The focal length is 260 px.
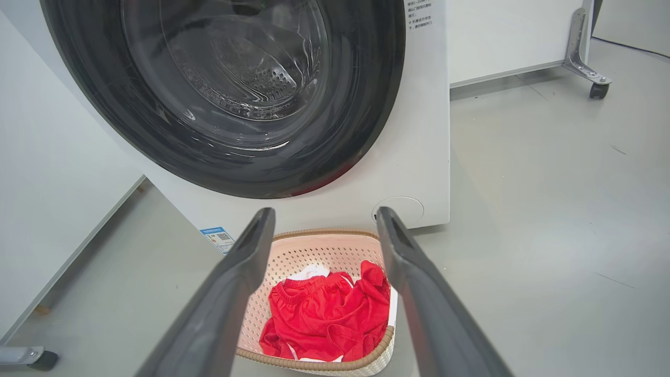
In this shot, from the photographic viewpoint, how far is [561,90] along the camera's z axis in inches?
33.60

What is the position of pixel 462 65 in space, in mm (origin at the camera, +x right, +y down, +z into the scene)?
(426, -492, 862)

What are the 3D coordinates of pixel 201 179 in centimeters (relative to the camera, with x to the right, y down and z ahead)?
(-26.1, -5.9, 49.0)

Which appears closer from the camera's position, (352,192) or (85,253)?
(352,192)

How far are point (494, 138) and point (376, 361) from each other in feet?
2.447

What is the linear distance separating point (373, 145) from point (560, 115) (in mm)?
719

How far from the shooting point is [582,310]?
410 millimetres

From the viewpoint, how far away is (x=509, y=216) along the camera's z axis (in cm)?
57.8

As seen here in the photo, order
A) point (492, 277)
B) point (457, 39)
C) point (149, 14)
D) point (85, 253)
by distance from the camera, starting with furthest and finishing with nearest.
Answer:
1. point (85, 253)
2. point (457, 39)
3. point (492, 277)
4. point (149, 14)

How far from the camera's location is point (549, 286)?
45.2cm

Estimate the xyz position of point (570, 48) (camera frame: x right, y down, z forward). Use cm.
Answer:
(77.6, -53.9, 81.2)

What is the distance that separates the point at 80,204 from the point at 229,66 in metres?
0.960

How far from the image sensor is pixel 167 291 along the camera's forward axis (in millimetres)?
725

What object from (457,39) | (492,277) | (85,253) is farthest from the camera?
(85,253)

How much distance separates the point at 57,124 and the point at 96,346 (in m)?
0.745

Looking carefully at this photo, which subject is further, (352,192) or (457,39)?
(457,39)

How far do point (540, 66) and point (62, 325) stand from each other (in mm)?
1788

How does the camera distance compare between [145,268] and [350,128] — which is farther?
[145,268]

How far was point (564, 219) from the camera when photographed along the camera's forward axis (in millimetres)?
531

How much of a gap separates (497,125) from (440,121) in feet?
1.792

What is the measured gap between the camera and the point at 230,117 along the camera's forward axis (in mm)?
470

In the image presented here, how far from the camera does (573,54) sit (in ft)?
2.696

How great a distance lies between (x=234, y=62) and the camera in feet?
1.376
